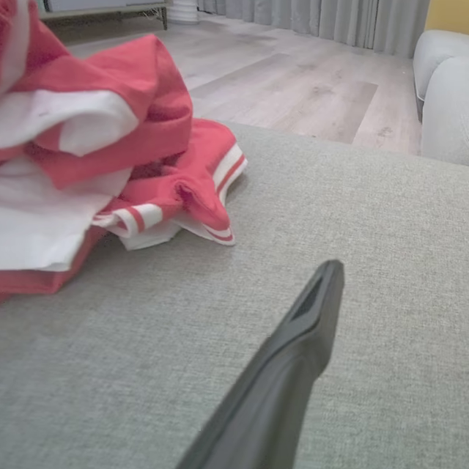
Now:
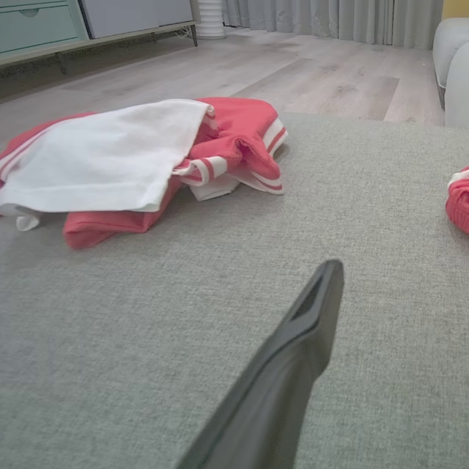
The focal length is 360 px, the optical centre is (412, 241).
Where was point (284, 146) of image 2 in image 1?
[242, 178]
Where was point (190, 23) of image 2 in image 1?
[161, 5]
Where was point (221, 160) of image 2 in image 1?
[155, 208]
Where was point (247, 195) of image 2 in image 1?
[189, 245]
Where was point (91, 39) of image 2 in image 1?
[47, 13]
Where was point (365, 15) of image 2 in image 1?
[347, 16]
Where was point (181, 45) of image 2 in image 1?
[149, 27]
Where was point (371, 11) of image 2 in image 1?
[353, 13]
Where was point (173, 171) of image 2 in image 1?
[93, 221]
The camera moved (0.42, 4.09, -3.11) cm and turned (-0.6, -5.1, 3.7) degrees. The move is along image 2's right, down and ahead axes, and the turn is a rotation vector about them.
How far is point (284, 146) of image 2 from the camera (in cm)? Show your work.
In image 1: (242, 178)
Lens distortion: small
Corrected for the turn = (242, 178) rotated by (0.6, 5.1, -3.7) degrees = (276, 186)
Disparity in y = 186 - 146 = 40 px
Pixels from centre = 186 - 241 = -55 px
Depth = (focal length × move down - pixels from centre × move ahead) / disparity = (360 × 4.09 - (-55) × (-3.11)) / 40 = (1472.4 - 171.05) / 40 = 1301.35 / 40 = 32.5 cm
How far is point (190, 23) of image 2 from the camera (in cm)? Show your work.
In image 1: (161, 5)
Lens distortion: too large to triangulate
Estimated depth ≈ 236.0 cm
